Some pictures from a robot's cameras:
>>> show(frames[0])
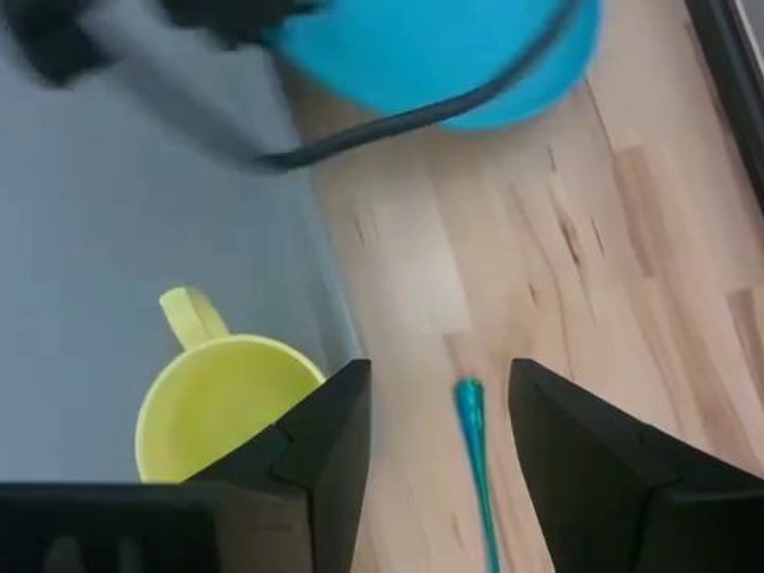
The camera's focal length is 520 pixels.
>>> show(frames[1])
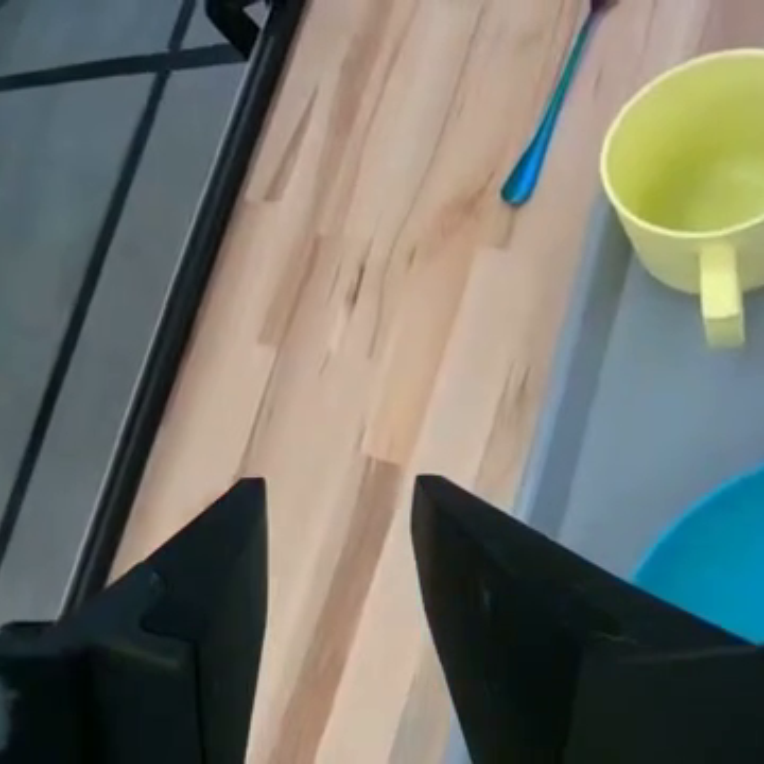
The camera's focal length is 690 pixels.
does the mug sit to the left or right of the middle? right
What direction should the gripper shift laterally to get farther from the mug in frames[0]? right
